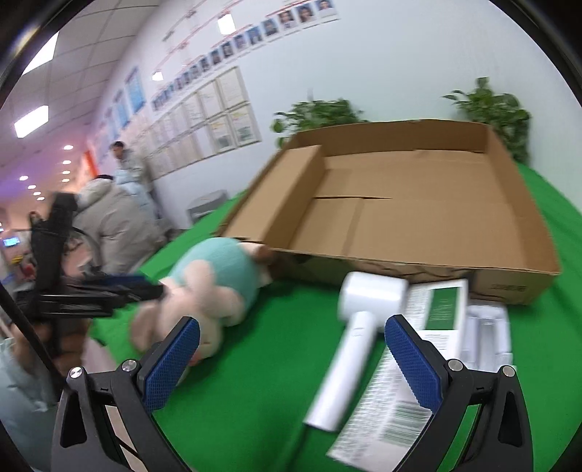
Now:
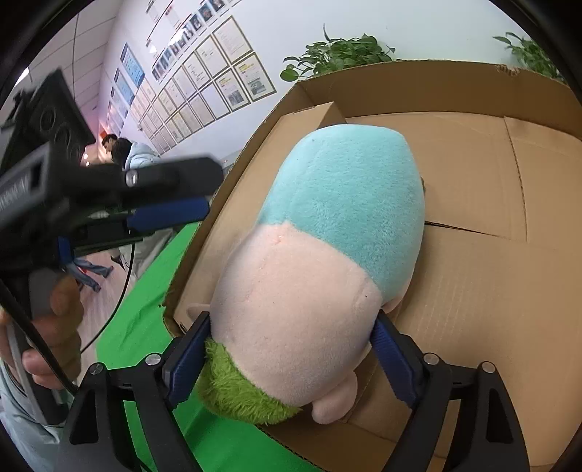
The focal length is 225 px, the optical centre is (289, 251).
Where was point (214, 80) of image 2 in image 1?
[207, 122]
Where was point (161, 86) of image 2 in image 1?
[156, 117]
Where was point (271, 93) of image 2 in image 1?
[257, 141]
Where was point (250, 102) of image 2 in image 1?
[236, 147]
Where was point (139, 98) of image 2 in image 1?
[132, 125]
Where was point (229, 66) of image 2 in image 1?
[224, 112]
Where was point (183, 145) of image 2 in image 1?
[166, 179]
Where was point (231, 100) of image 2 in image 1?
[219, 143]
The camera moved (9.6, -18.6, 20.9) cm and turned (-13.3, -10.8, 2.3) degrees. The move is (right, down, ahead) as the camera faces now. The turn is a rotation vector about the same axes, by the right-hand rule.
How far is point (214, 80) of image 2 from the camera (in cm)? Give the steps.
In image 1: (207, 122)
Lens distortion: too large to triangulate
Estimated depth ≈ 132.2 cm
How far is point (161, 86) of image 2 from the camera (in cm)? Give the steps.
In image 1: (156, 117)
Lens distortion: too large to triangulate
Estimated depth ≈ 163.9 cm
